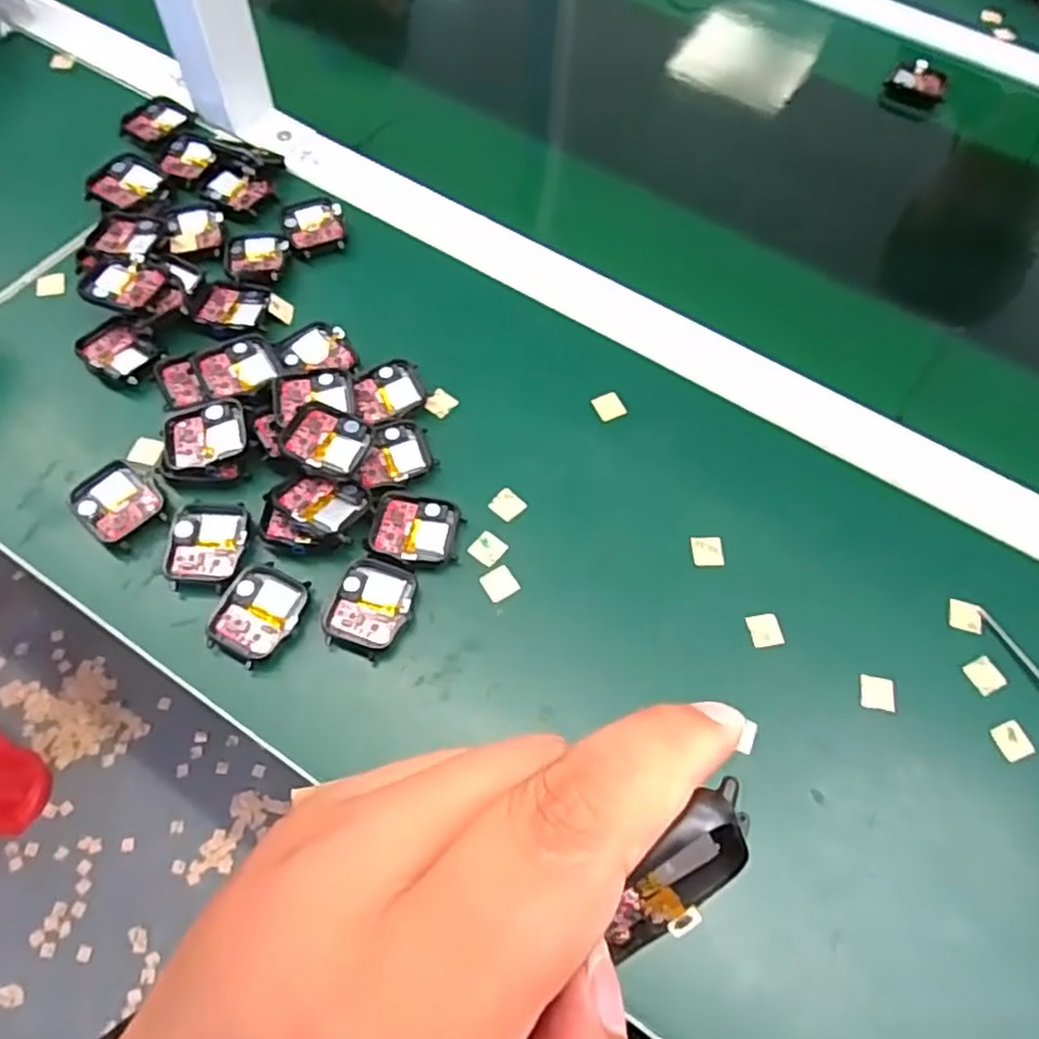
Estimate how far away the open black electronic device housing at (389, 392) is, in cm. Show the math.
Endpoints: (355, 412), (422, 383)
Real span ≈ 4.1 cm
Apparent span = √((422 − 355)² + (412 − 383)²) = 73 px
Focal length ≈ 720 px
Depth = focal length × real span / apparent span = 720 × 4.1 / 73 = 40.4 cm
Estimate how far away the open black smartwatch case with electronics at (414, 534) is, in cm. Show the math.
Endpoints: (369, 530), (458, 530)
Real span ≈ 4.6 cm
Apparent span = 458 − 369 = 89 px
Depth = focal length × real span / apparent span = 720 × 4.6 / 89 = 37.2 cm
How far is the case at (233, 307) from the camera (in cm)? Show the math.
Endpoints: (187, 300), (266, 315)
Real span ≈ 4.8 cm
Apparent span = √((266 − 187)² + (315 − 300)²) = 80 px
Depth = focal length × real span / apparent span = 720 × 4.8 / 80 = 43.2 cm
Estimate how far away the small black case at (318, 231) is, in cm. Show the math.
Endpoints: (281, 229), (344, 214)
Real span ≈ 4.2 cm
Apparent span = √((344 − 281)² + (229 − 214)²) = 65 px
Depth = focal length × real span / apparent span = 720 × 4.2 / 65 = 46.5 cm
